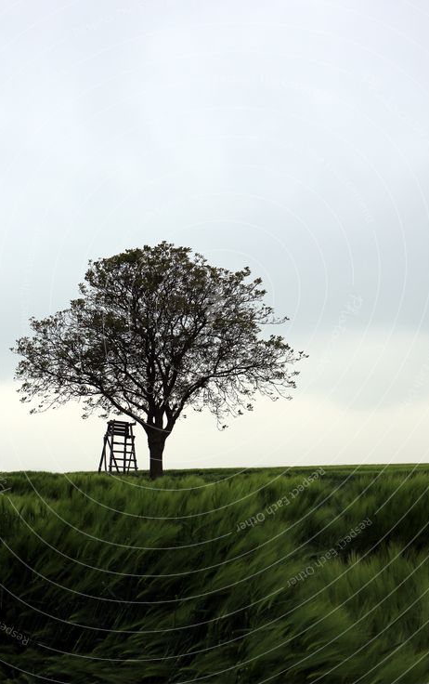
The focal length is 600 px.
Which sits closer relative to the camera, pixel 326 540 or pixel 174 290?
pixel 326 540

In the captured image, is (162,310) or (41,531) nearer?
(41,531)

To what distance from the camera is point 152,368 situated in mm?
29723

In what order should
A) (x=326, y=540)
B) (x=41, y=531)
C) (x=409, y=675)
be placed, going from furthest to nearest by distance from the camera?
(x=326, y=540) > (x=41, y=531) > (x=409, y=675)

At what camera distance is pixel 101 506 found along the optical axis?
302cm

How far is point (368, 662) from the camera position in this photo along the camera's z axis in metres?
2.31

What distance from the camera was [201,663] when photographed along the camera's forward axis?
7.65 feet

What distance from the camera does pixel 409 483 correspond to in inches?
163

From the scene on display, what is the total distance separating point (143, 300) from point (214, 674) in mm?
27171

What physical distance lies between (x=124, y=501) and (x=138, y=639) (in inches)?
35.6

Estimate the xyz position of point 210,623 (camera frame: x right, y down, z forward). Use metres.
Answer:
(-0.02, 1.13, 2.42)

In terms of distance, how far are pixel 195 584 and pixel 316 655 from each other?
0.56 m

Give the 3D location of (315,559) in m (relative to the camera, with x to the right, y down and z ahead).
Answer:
(0.56, 1.22, 3.37)

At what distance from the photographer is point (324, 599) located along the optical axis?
8.84ft

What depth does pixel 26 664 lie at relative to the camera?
244 cm

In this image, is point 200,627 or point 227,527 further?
point 227,527

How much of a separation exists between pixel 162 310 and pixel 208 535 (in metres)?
25.9

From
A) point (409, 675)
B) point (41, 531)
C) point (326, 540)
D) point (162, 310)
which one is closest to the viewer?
point (409, 675)

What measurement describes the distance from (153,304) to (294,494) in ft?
82.7

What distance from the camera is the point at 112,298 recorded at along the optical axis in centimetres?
2918

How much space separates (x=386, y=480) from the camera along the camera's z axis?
14.3 ft

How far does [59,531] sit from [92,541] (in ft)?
0.58

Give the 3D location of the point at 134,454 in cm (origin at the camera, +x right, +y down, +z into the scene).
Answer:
(-397, 556, 2962)
